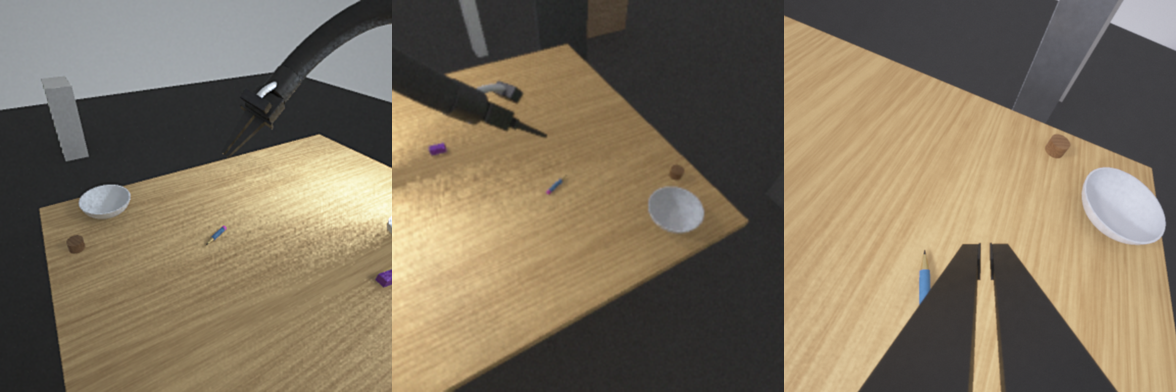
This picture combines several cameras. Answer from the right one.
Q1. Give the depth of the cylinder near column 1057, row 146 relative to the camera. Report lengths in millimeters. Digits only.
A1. 513

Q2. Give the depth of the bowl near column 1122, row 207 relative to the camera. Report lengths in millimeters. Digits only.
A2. 499

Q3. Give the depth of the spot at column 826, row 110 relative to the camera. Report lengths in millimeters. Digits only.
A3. 455

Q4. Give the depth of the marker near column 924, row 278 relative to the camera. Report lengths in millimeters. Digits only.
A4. 329

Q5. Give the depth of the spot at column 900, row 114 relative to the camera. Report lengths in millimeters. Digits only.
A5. 494

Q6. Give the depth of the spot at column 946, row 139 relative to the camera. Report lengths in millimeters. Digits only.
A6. 488

